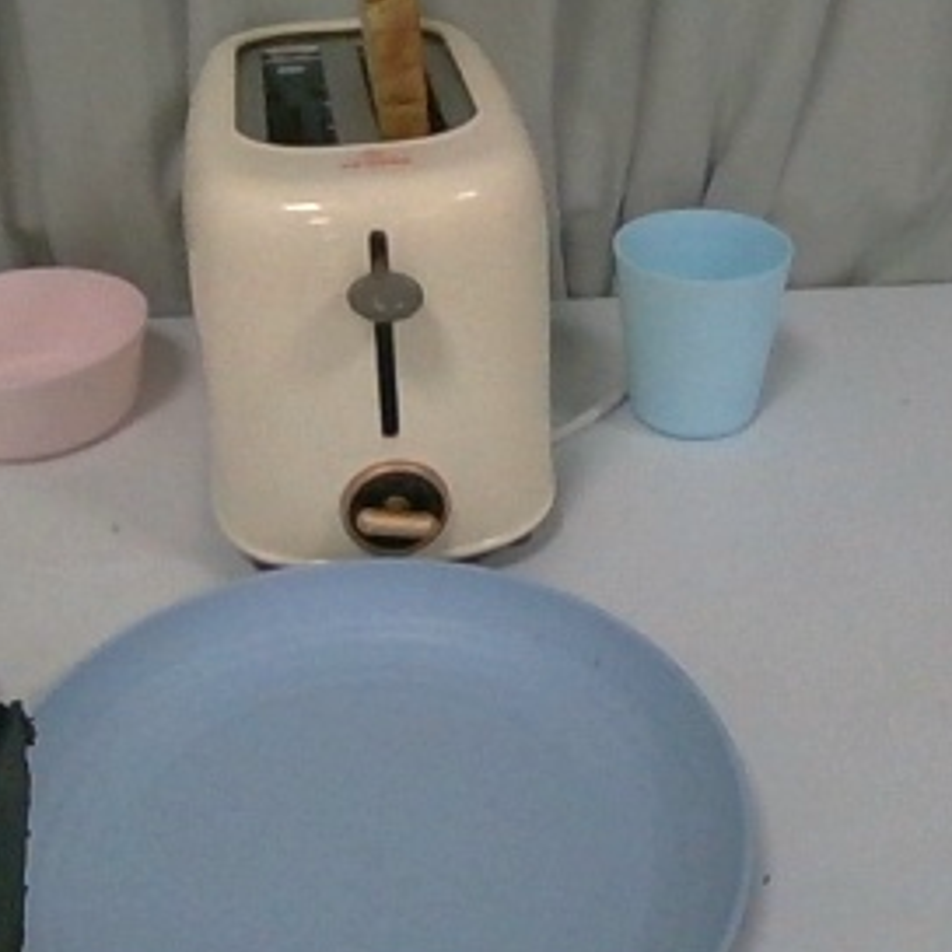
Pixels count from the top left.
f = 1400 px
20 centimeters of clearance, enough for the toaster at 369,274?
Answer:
yes
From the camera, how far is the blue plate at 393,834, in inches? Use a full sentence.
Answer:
In this image, the depth of the blue plate at 393,834 is roughly 16.6 inches.
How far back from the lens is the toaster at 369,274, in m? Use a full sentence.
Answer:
The estimated depth of the toaster at 369,274 from the camera is 0.452 meters.
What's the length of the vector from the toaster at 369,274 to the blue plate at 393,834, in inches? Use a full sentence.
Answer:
Measured in 3D, the distance from the toaster at 369,274 to the blue plate at 393,834 is 6.9 inches.
